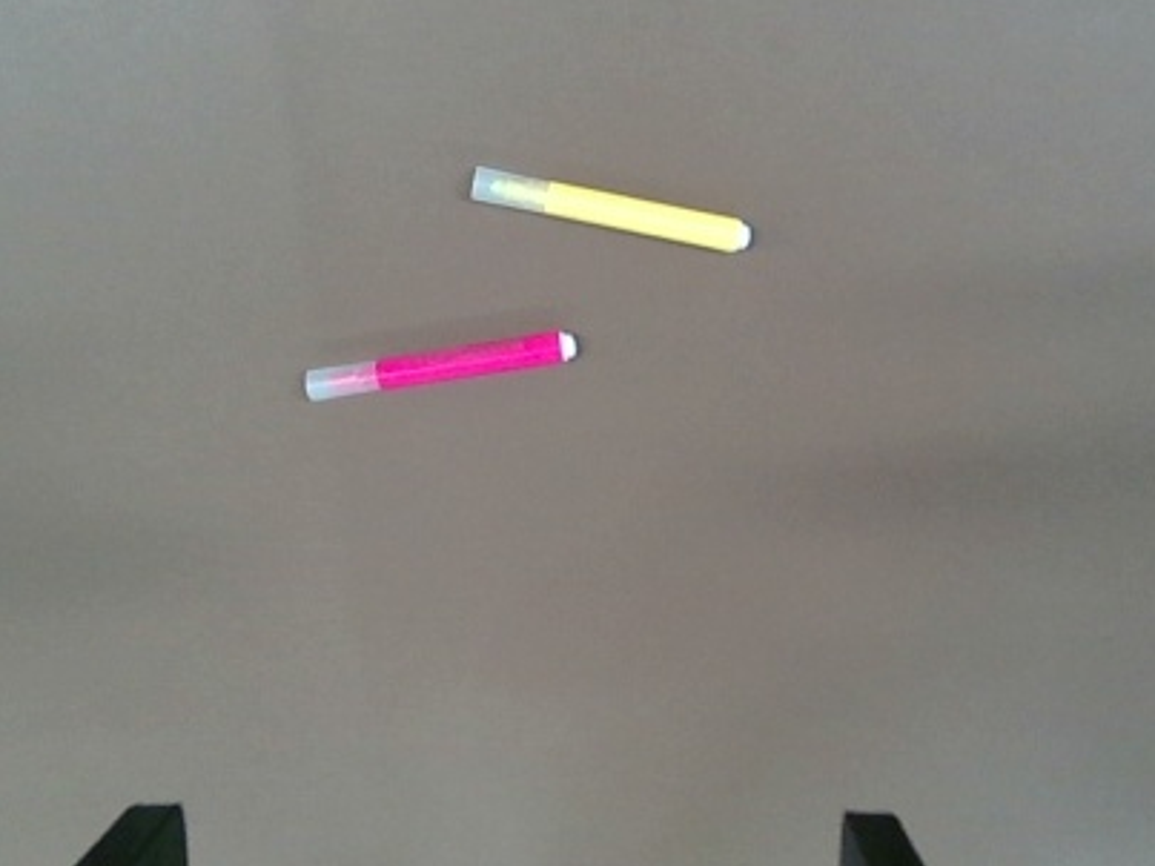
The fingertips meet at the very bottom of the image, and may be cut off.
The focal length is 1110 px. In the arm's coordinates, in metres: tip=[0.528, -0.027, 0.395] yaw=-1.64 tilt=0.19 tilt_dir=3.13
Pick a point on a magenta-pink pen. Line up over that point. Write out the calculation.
Magenta-pink pen: at (531, 351)
Going straight down, the gripper lands at: (558, 315)
Offset right in the picture ≈ -0.013 m
Offset up in the picture ≈ -0.018 m
Picture right, in the arm's axes = (cos(yaw), sin(yaw)) = (cos(-1.64), sin(-1.64)) = (-0.069, -0.998)
Picture up, in the arm's axes = (-sin(yaw), cos(yaw)) = (0.998, -0.069)
Move = offset right × picture right + offset up × picture up = -0.013 × (-0.069, -0.998) + (-0.018) × (0.998, -0.069) = (-0.017, 0.014) m
Target = tip + move = (0.528, -0.027) + (-0.017, 0.014) = (0.511, -0.013) m
Length of the move = √((-0.017)² + 0.014²) = 0.022 m
Lined up already (within 0.02 m)? 0.022 ≥ 0.02, so no
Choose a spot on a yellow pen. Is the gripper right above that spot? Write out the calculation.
Yellow pen: at (500, 187)
Going straight down, the gripper lands at: (558, 315)
Offset right in the picture ≈ -0.025 m
Offset up in the picture ≈ 0.062 m
Picture right, in the arm's axes = (cos(yaw), sin(yaw)) = (cos(-1.64), sin(-1.64)) = (-0.069, -0.998)
Picture up, in the arm's axes = (-sin(yaw), cos(yaw)) = (0.998, -0.069)
Move = offset right × picture right + offset up × picture up = -0.025 × (-0.069, -0.998) + 0.062 × (0.998, -0.069) = (0.064, 0.021) m
Target = tip + move = (0.528, -0.027) + (0.064, 0.021) = (0.592, -0.006) m
Length of the move = √(0.064² + 0.021²) = 0.067 m
Lined up (within 0.02 m)? 0.067 ≥ 0.02, so no
